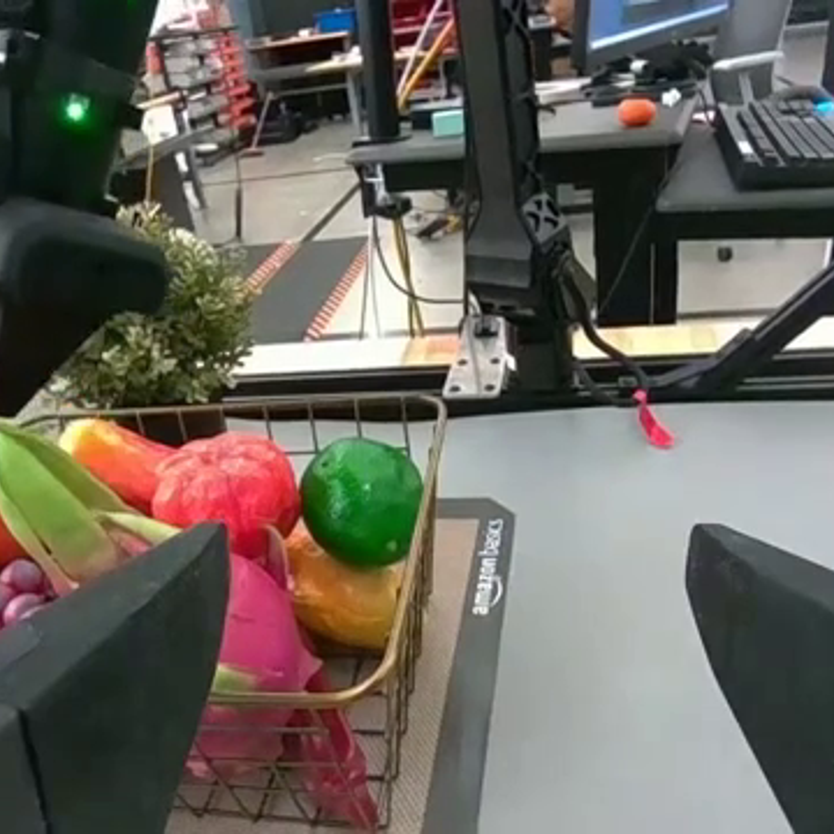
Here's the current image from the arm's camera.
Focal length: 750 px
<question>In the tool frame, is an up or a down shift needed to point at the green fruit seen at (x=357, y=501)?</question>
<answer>down</answer>
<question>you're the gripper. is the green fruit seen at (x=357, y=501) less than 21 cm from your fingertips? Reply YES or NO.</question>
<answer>NO</answer>
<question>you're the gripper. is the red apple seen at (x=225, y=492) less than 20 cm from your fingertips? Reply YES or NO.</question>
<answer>NO</answer>
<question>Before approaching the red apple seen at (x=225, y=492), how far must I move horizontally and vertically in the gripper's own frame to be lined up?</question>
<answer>left by 9.3 cm, then down by 10.0 cm</answer>
